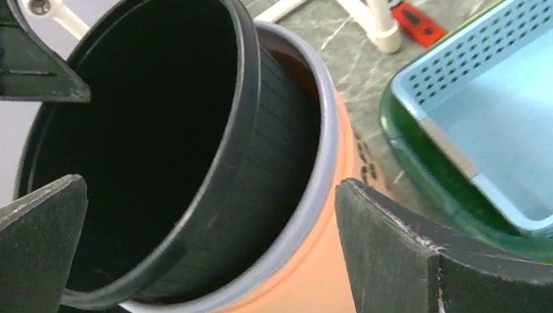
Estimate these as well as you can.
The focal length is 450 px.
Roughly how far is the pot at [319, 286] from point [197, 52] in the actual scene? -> approximately 21.5cm
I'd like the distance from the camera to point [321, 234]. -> approximately 29.1cm
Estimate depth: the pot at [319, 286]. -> approximately 34.0cm
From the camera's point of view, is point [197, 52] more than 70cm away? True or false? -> false
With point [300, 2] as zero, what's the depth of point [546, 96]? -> approximately -24.6cm
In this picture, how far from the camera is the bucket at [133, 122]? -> approximately 41.4cm
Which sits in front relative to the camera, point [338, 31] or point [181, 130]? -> point [181, 130]
